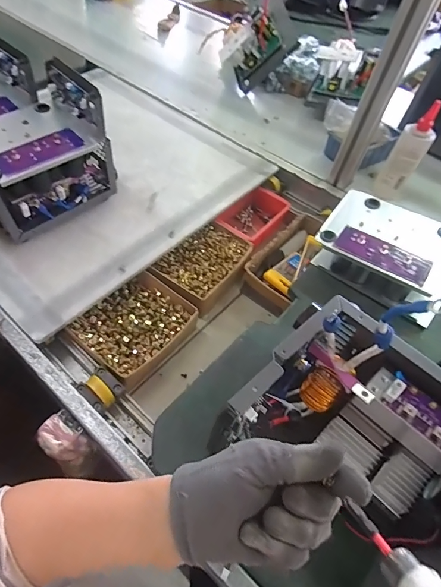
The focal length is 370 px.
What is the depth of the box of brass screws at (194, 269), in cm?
68.7
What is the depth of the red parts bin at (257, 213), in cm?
75.4
